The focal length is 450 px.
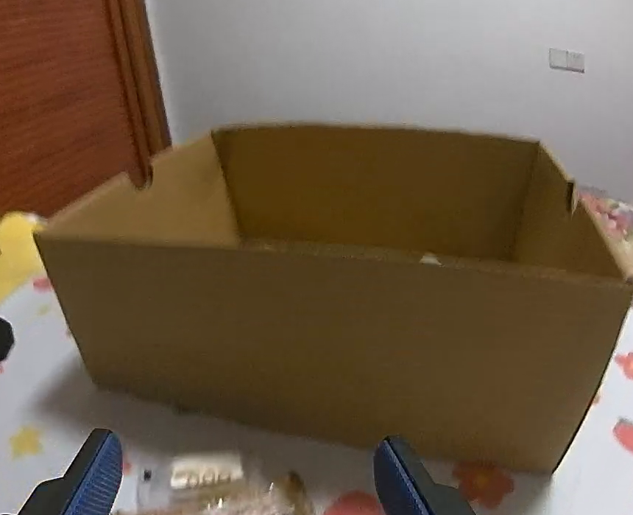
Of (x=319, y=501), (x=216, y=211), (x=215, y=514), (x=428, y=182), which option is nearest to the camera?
(x=215, y=514)

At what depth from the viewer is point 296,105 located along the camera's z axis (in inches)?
82.65

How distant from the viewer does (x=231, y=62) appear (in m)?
2.062

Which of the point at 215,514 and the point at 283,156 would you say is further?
the point at 283,156

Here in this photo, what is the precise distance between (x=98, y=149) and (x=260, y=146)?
847 millimetres

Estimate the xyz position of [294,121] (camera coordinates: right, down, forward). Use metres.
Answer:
(-0.094, -0.664, 2.142)

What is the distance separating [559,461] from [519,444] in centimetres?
3.0

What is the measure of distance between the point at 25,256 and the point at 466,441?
2.274ft

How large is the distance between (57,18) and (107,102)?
287mm

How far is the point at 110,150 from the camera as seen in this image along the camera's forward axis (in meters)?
1.113

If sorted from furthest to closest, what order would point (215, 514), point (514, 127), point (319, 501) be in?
point (514, 127) > point (319, 501) > point (215, 514)

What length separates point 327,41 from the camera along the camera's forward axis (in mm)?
1909

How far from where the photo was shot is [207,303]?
0.683 feet

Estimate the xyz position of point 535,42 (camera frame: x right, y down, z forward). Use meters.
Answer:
(0.977, -0.954, 1.659)

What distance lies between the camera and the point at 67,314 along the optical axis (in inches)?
9.91

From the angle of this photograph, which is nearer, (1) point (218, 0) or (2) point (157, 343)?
(2) point (157, 343)

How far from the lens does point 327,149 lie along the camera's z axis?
1.309 feet

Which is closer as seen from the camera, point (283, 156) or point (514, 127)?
point (283, 156)

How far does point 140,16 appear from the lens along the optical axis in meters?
1.918

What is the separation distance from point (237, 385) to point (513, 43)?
6.573 feet

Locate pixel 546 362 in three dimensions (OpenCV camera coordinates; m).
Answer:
(0.100, 0.041, 0.173)

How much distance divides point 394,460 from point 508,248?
334 mm

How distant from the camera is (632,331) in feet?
1.012
